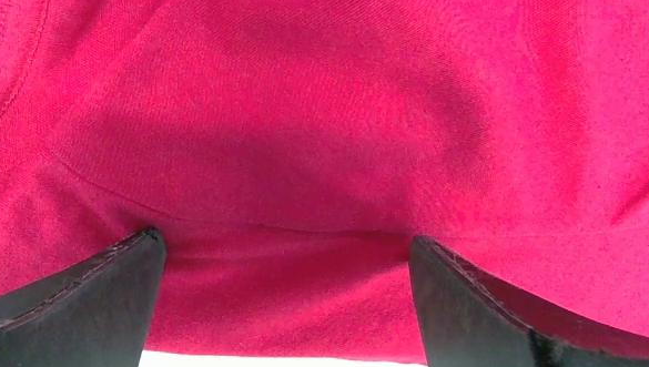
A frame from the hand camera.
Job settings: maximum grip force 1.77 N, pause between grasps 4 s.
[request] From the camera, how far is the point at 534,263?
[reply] Depth: 17.3 centimeters.
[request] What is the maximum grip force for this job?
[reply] The maximum grip force is 1.77 N.
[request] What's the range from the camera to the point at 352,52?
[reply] Approximately 12.9 centimeters.
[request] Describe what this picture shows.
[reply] Two dark gripper fingers reach in from the bottom corners onto a reddish-pink piece of fabric that fills most of the view, with a strip of white visible at the bottom.
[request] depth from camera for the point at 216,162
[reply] Around 13.4 centimeters.
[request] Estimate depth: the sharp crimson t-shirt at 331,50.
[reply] It's roughly 12.8 centimeters from the lens.
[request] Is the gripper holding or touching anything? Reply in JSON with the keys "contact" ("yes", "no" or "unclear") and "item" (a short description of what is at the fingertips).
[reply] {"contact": "yes", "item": "reddish-pink fabric"}
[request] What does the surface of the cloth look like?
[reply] Finely woven or knitted, with soft creases
